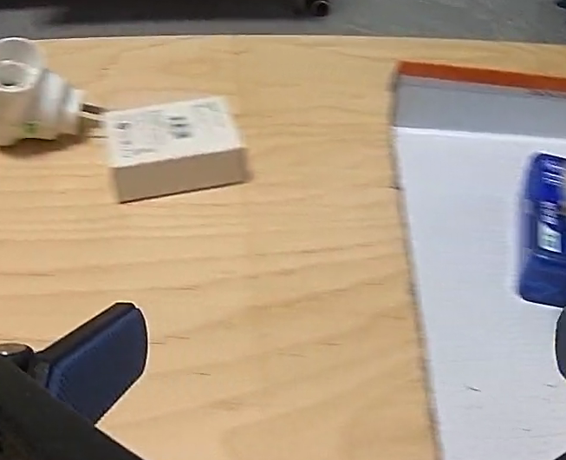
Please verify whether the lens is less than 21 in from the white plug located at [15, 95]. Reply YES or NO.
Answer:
YES
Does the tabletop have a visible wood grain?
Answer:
Yes, it does
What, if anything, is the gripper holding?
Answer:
Nothing
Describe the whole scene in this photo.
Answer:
A light wooden table holds a white plug-like item and a small pale box on the left, with a blue item lying in a white tray or box with an orange edge on the right. Parts of the gripper show at the lower edges, and a grey floor is visible beyond the table.
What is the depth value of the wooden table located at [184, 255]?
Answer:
12.2 in
